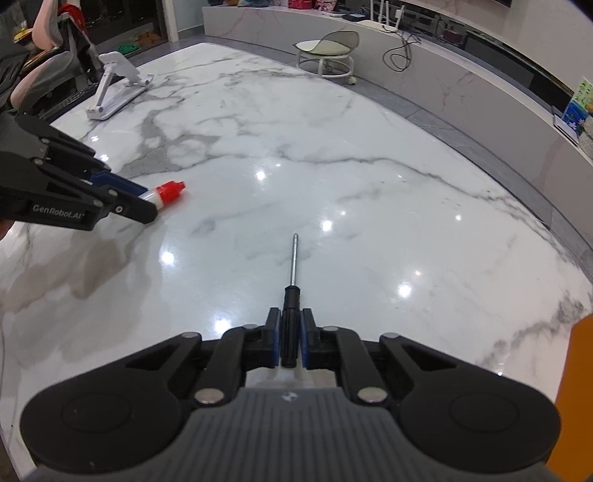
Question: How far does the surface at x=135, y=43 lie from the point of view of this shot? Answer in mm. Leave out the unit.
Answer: 1930

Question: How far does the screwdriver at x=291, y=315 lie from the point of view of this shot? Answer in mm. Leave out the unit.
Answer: 139

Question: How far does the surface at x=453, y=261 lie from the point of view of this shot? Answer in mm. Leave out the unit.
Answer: 198

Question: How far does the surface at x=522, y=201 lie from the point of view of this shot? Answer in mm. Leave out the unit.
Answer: 814

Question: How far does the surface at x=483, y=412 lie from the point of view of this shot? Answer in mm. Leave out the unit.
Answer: 43

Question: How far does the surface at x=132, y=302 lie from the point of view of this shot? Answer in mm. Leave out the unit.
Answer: 176

